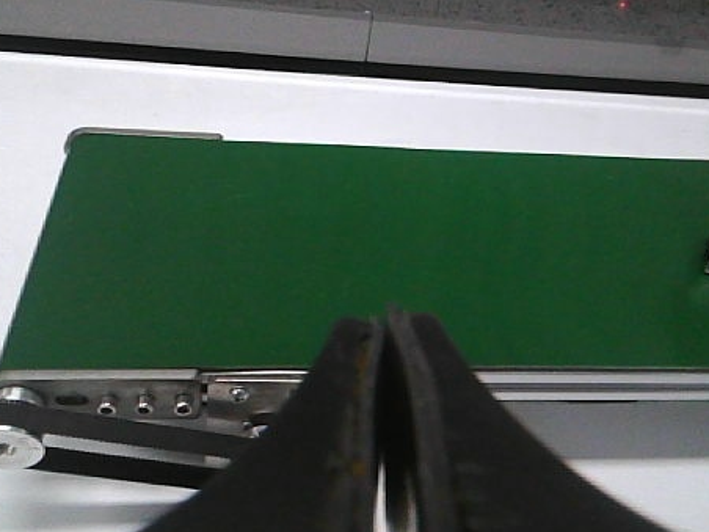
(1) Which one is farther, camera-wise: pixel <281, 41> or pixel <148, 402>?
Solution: pixel <281, 41>
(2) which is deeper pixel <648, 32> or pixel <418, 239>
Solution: pixel <648, 32>
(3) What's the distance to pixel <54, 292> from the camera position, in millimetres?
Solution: 333
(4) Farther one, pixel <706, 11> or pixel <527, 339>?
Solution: pixel <706, 11>
